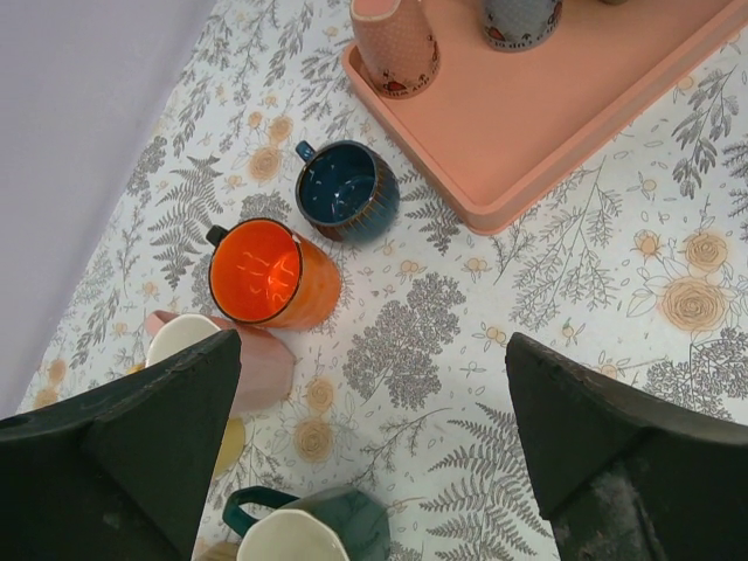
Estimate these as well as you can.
(1) Tell me the sideways offset of the pink tray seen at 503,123 relative to the end effector.
A) 11.0 cm left
B) 11.0 cm right
Solution: B
(2) left/right distance from the fingertips to the blue mug seen at 346,186
A) 2.8 cm left
B) 2.8 cm right
Solution: A
(3) Lateral offset, tool tip to the pale mug seen at 265,379?
A) 8.5 cm left
B) 8.5 cm right
Solution: A
(4) My fingers vs the dark teal mug seen at 336,525: how far apart, left to right?
A) 2.3 cm right
B) 2.3 cm left
Solution: B
